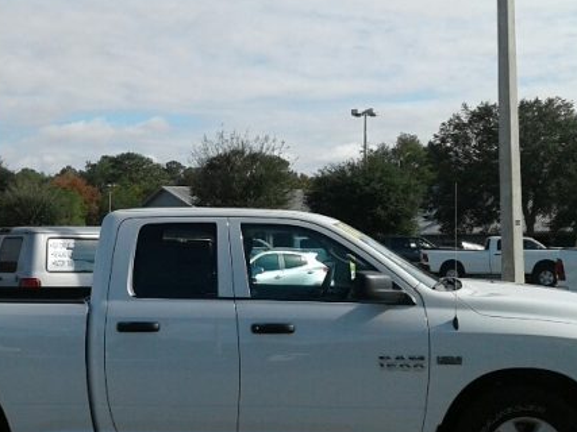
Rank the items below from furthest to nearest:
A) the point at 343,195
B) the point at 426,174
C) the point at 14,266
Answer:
1. the point at 426,174
2. the point at 343,195
3. the point at 14,266

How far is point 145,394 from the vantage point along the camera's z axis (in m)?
6.39

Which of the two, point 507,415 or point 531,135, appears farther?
point 531,135

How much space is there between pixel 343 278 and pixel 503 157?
11.4 metres

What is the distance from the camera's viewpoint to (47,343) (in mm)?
6375

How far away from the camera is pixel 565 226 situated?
63607 millimetres

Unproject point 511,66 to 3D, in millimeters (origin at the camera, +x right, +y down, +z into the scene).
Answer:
(3658, -2462, 17521)

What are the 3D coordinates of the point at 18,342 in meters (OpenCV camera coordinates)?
(-1.68, 0.79, 6.39)

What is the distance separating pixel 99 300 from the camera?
647 cm

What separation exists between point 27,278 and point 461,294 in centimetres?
851

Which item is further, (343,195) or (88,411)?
(343,195)

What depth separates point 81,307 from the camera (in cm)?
645

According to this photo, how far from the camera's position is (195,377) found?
6.40 metres

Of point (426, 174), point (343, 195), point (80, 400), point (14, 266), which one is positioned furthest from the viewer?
point (426, 174)

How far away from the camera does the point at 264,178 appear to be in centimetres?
4402

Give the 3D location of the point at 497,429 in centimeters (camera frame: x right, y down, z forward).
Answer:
(127, 130, 650)

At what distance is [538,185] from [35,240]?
57463 mm

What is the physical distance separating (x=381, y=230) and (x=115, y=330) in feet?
139

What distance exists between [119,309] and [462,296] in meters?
2.17

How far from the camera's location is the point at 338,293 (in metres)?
6.65

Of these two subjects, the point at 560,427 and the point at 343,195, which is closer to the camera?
the point at 560,427

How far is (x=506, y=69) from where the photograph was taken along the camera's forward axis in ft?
57.5

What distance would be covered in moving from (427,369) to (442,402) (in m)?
0.23
